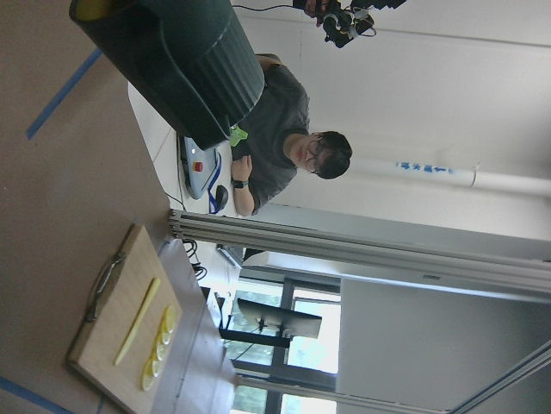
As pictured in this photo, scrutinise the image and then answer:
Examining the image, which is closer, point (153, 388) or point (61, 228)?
point (61, 228)

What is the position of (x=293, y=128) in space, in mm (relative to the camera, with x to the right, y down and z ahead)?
(76, -357, 1779)

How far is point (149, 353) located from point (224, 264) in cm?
96.8

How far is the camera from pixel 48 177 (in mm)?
461

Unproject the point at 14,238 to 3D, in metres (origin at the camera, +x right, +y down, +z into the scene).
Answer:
(-0.276, 0.031, 0.421)

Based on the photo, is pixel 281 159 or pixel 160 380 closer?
pixel 160 380

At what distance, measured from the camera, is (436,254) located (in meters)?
0.731

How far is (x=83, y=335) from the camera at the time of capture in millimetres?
556

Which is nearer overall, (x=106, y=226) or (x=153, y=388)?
(x=106, y=226)

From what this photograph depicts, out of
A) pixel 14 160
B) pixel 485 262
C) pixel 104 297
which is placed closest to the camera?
pixel 14 160

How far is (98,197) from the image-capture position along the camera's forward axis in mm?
567

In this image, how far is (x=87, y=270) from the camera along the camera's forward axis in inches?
22.15

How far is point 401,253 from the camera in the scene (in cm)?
73.9

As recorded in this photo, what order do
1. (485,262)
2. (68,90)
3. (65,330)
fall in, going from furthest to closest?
(485,262) > (65,330) > (68,90)

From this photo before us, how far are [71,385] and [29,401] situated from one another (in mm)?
84

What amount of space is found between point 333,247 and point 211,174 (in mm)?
668

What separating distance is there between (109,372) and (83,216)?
0.259 metres

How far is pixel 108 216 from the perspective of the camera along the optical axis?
59.9 centimetres

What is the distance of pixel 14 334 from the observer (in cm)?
43.6

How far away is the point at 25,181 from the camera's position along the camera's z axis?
1.399 feet

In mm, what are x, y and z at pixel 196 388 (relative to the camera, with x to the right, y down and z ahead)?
(-231, 522, 1168)

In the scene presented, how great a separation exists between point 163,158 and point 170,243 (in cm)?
27.2

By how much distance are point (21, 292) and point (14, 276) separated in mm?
24
